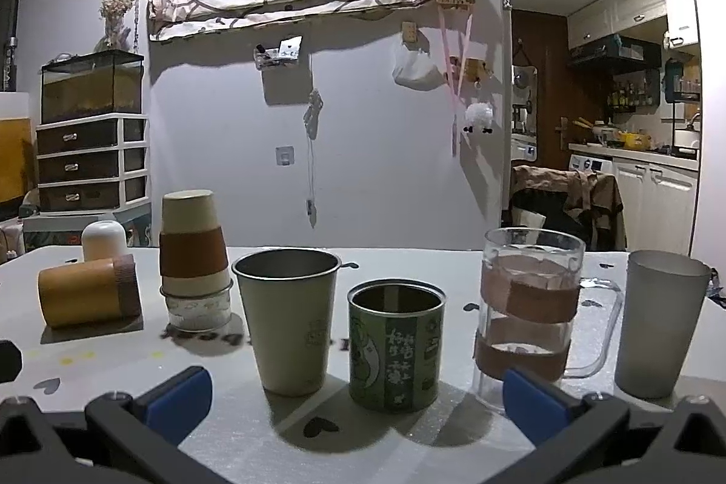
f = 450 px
Q: which direction does the metal cup at x=288, y=320 need to be dragged to reach the frosted grey cup at x=661, y=323, right or left?
A: right
Q: If the robot picked up the green tin at x=396, y=347, which horizontal direction would it need to carry it to reach the frosted grey cup at x=661, y=323?
A: right
Q: Does the metal cup at x=288, y=320 have a width below 4 cm? (Y/N)
A: N
Q: Is the green tin at x=396, y=347 too broad to fit between fingers with a 10 cm opening? (Y/N)
A: N
